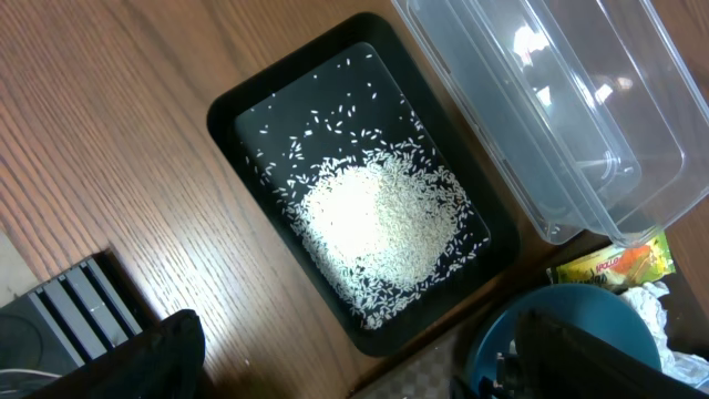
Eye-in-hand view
Q: How far forward is the black tray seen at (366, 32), measured from the fingertips along where the gripper points in mm? Number only.
A: 314
Q: teleop check: sideways distance from claw to the black tray in mm?
A: 8 to the right
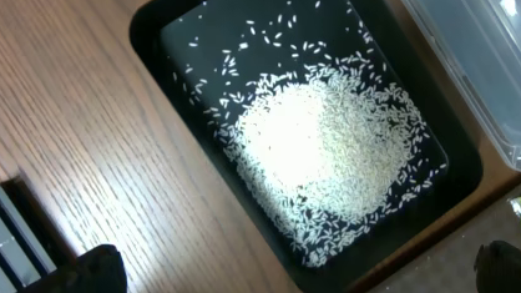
Q: How far forward is the black tray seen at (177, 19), measured from the fingertips along where the gripper points in mm? Number only.
A: 269
Q: teleop check: sideways distance from claw to the black tray in mm?
A: 101 to the left
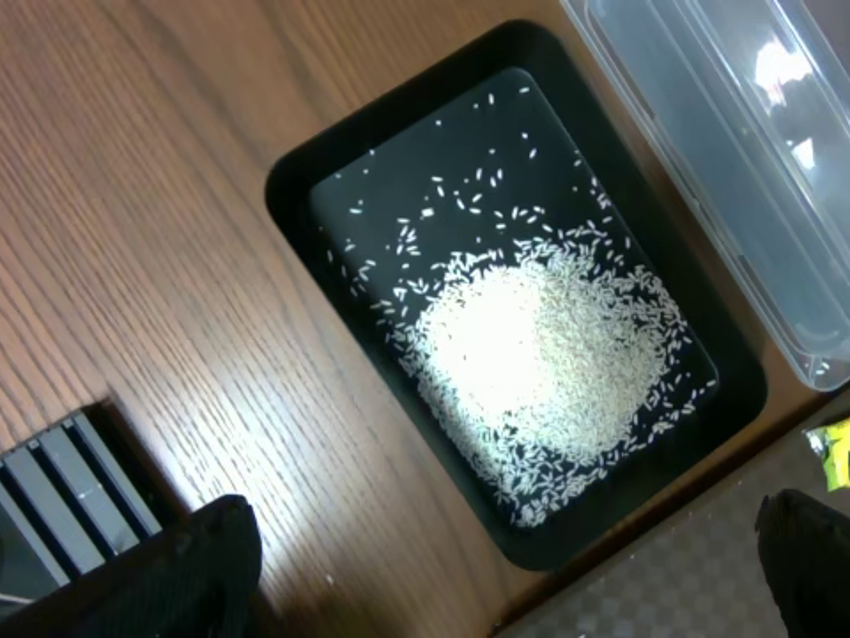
Q: How far forward is the black tray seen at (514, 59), measured from the fingertips along where the gripper points in mm? Number only.
A: 314
Q: teleop check: sideways distance from claw to the black tray in mm?
A: 5 to the right
